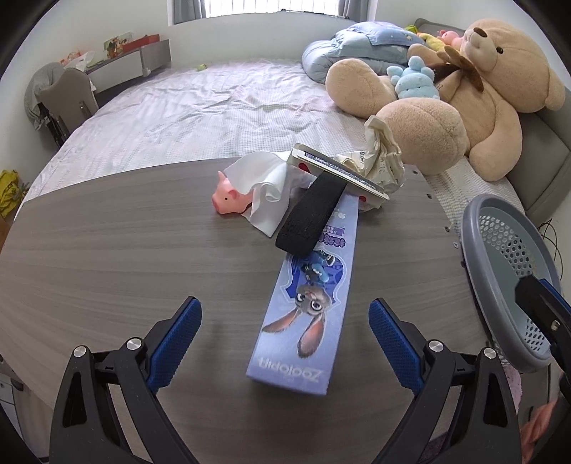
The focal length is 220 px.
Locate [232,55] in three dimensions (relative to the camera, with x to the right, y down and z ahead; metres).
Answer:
(-0.381, -1.301, 1.107)

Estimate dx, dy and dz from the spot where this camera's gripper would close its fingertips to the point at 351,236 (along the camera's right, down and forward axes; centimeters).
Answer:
(4.6, -3.6, 1.8)

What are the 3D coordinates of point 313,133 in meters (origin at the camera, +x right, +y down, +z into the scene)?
(0.068, -0.258, 0.488)

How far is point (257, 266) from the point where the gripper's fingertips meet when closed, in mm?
46

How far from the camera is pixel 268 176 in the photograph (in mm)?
155

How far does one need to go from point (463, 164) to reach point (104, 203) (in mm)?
883

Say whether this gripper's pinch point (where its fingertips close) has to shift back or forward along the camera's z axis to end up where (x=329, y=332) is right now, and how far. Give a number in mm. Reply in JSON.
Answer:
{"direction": "back", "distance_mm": 20}

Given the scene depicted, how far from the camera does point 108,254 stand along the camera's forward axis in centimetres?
16.3

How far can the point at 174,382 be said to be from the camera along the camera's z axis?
0.11 metres

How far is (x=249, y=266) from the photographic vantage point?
0.17 metres

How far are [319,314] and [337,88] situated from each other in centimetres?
64.3

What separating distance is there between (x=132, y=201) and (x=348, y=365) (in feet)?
0.86

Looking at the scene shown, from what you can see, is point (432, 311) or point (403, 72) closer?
point (432, 311)

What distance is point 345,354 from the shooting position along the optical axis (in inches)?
5.21

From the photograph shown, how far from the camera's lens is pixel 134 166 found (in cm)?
39.0

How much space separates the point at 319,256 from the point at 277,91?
30.15 inches

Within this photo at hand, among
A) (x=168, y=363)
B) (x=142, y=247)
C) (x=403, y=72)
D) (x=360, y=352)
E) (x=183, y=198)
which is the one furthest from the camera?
(x=403, y=72)

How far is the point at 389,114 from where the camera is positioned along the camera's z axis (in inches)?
14.45

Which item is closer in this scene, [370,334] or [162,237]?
[370,334]

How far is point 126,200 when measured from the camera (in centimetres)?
20.3

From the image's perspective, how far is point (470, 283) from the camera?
0.16 m

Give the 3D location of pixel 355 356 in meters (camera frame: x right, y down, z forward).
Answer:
(0.048, 0.082, 0.131)

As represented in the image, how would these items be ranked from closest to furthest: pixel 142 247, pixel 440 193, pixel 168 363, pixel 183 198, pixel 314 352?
pixel 168 363 < pixel 314 352 < pixel 142 247 < pixel 183 198 < pixel 440 193

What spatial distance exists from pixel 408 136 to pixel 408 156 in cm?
4.8

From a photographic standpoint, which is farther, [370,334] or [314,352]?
[370,334]

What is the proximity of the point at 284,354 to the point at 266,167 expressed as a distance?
0.13 meters

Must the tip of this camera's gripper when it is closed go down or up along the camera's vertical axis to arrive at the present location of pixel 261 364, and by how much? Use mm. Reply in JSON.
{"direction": "down", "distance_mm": 30}
